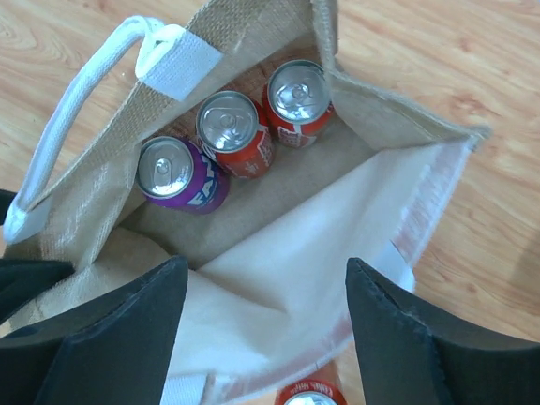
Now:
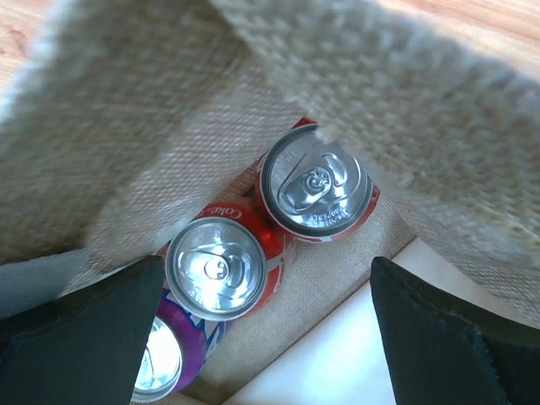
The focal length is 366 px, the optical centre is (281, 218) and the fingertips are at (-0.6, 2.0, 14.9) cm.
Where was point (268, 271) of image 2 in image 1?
[257, 129]
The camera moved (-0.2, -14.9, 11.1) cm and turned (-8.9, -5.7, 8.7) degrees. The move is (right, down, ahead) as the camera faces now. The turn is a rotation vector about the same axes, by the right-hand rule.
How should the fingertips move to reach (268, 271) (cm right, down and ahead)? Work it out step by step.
Same point in image 1: (257, 129)
Lens distortion: small
With the camera's turn undone = (257, 129) rotated by (8.9, 5.7, -8.7) degrees = (275, 69)
Shift in y = 69 - 271 = -202 px
Pixels from centre = 69 - 218 = -149 px
Depth = (focal length * move down - pixels from centre * move ahead) / shift = (366 * (-14.9) - (-149) * 11.1) / (-202) = (-5453.4 - (-1653.9)) / (-202) = -3799.5 / (-202) = 18.8 cm
Right of the camera = (x - centre x) * depth / focal length = (268 - 281) * 18.8 / 366 = -0.7 cm
Down from the camera = (y - centre y) * depth / focal length = (271 - 218) * 18.8 / 366 = 2.7 cm
Offset = (right, down, depth) - fingertips = (-0.7, 2.7, 18.8) - (-0.6, 2.0, 14.9) = (-0.1, 0.7, 3.9) cm
Between the fingers? no
